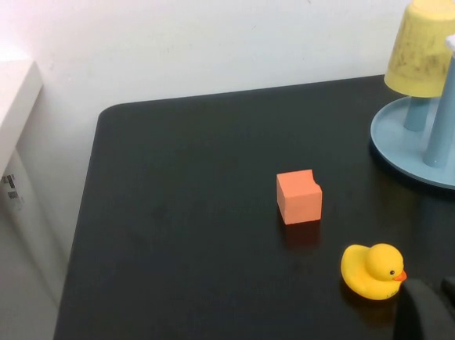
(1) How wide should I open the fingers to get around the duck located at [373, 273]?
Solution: 0.051 metres
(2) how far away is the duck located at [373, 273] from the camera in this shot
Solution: 0.389 metres
